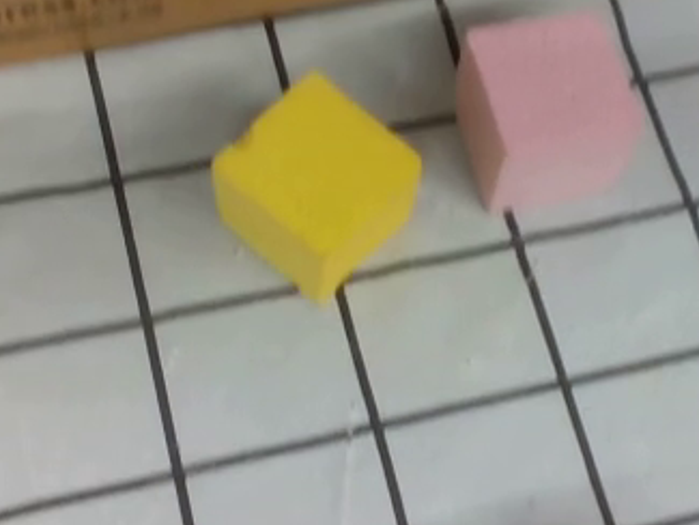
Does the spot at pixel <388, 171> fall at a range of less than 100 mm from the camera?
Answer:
No
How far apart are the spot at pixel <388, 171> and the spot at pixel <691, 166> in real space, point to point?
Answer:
94 mm
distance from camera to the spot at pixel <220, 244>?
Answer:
332 mm
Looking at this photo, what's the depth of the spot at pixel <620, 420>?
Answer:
318 mm
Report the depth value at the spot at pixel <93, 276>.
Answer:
328 mm
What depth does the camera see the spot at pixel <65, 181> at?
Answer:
338 mm
